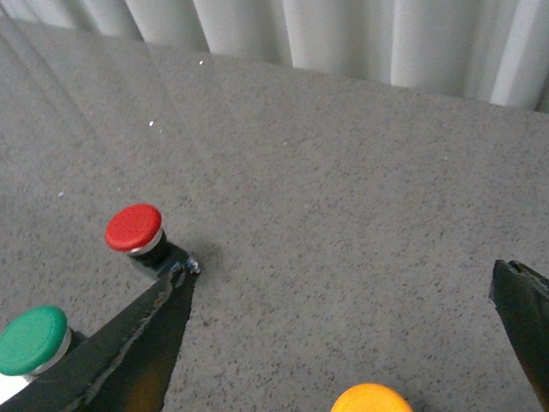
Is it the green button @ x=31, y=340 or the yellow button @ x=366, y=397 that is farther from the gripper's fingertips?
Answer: The green button.
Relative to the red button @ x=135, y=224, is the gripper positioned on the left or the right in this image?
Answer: Right.
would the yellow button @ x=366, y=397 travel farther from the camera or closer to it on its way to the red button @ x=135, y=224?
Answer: Farther.
